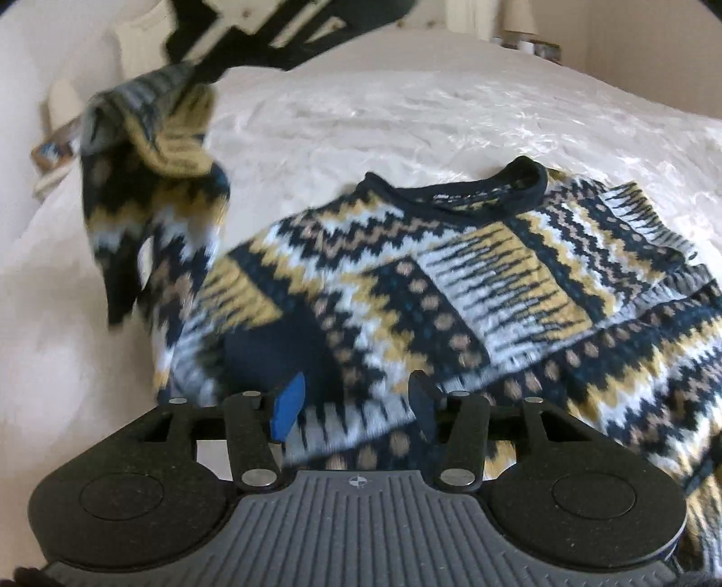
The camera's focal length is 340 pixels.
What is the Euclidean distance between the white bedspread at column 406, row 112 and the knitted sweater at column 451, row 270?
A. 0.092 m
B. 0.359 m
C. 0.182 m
B. 0.359 m
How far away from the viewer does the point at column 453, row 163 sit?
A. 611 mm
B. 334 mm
B. 334 mm
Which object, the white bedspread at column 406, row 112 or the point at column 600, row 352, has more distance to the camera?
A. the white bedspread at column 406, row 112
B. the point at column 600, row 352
A. the white bedspread at column 406, row 112
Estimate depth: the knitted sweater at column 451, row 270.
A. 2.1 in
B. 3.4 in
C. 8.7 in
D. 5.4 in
C. 8.7 in
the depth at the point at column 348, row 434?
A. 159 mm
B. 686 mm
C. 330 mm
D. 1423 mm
A. 159 mm
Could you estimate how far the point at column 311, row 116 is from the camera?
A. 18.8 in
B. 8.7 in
A. 18.8 in
